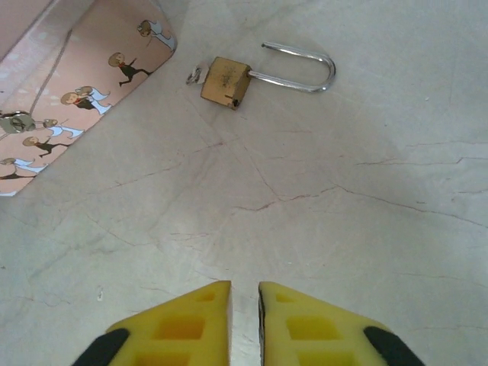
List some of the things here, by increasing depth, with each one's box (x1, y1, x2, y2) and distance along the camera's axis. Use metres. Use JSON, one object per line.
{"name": "brass padlock", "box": [186, 42, 336, 110], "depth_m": 0.194}
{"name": "pink cartoon notebook", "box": [0, 0, 176, 196], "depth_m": 0.195}
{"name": "small silver padlock", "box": [0, 111, 36, 133], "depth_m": 0.214}

